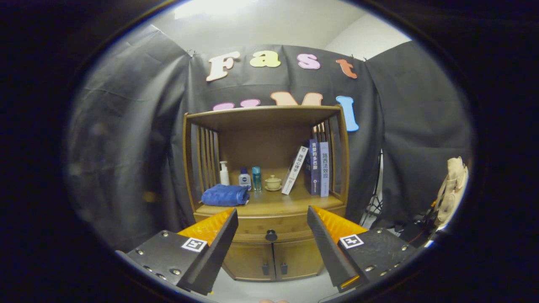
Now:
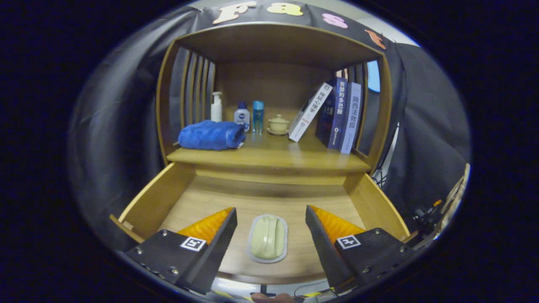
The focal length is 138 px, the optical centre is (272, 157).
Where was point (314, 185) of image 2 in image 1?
hidden
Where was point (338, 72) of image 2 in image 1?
[314, 127]
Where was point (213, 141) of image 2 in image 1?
[228, 201]
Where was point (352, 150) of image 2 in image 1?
[330, 192]
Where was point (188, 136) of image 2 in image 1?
[210, 197]
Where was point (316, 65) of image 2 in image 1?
[295, 127]
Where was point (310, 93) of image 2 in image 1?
[294, 153]
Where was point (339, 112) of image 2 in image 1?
[315, 167]
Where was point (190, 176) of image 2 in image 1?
hidden
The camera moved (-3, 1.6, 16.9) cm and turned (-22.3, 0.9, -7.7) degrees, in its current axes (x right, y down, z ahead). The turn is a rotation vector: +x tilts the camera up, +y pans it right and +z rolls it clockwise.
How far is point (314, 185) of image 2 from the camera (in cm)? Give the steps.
Match in image 1: hidden, so can't triangulate
Estimated depth: about 40.5 cm
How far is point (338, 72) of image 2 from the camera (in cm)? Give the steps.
Match in image 1: (314, 127)
Lens distortion: too large to triangulate
Estimated depth: about 44.3 cm
